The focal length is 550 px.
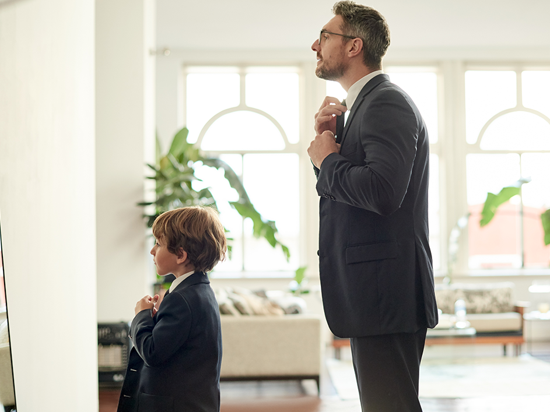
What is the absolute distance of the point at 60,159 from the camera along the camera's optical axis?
2.02m

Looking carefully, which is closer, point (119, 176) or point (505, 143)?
point (119, 176)

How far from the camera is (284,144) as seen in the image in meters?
7.75

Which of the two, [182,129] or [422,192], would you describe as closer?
[422,192]

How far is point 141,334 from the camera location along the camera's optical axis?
4.48 feet

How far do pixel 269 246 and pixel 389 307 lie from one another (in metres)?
6.57

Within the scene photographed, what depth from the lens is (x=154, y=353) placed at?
1333 mm

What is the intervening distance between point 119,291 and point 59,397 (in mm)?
2664

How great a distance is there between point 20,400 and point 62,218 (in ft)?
2.38

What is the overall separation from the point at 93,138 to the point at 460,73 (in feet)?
20.5

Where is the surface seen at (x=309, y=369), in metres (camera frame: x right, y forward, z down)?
(0.26, 4.13, 1.23)

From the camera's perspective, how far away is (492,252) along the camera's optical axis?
772 centimetres

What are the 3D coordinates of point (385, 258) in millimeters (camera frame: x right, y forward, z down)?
(252, 1247, 119)

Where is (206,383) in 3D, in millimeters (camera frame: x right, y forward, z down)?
(-174, 1396, 448)

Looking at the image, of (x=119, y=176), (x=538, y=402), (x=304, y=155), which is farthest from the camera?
(x=304, y=155)

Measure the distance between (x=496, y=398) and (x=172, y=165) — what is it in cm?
309

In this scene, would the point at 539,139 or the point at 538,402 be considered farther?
the point at 539,139

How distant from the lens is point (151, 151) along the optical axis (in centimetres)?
478

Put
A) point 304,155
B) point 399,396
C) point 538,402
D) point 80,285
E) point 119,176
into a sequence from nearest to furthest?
point 399,396
point 80,285
point 538,402
point 119,176
point 304,155

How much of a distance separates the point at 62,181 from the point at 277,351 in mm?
2524

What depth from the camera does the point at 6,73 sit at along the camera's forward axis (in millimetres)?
1460

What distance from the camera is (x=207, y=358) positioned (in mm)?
1399

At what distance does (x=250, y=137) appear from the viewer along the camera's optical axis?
25.5ft
